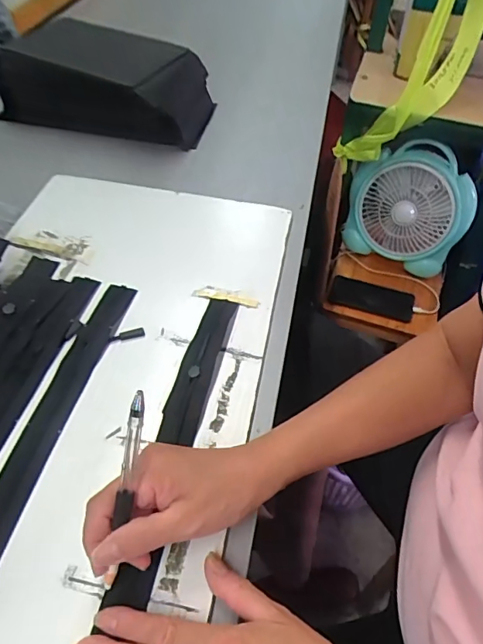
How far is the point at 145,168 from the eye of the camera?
0.810 meters

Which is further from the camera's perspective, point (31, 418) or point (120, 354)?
point (120, 354)

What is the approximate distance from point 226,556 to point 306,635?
0.261ft

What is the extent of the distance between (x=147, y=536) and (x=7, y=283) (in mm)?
336

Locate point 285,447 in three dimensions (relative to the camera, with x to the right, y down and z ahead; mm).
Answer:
(32, 92, 347)

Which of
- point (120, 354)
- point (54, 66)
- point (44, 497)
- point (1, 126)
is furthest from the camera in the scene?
point (1, 126)

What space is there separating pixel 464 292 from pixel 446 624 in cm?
87.3

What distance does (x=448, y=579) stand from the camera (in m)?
0.305

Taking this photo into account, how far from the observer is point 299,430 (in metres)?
0.357

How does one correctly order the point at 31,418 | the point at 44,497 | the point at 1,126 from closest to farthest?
the point at 44,497, the point at 31,418, the point at 1,126

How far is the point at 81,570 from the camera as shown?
331 mm

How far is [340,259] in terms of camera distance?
1066 mm

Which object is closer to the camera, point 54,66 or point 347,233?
point 54,66

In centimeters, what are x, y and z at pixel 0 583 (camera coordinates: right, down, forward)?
(-16.5, 18.0, 32.4)

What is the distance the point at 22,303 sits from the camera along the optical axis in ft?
1.625

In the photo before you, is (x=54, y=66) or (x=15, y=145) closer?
(x=54, y=66)

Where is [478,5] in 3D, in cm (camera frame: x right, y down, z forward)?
(37.6, -49.7, 80.1)

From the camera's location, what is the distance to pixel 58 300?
502mm

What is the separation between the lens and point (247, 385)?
0.447 meters

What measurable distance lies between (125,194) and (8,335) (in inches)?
9.90

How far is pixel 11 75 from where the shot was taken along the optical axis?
0.703 m

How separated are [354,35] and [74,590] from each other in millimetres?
2822

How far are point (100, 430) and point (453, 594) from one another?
292 mm
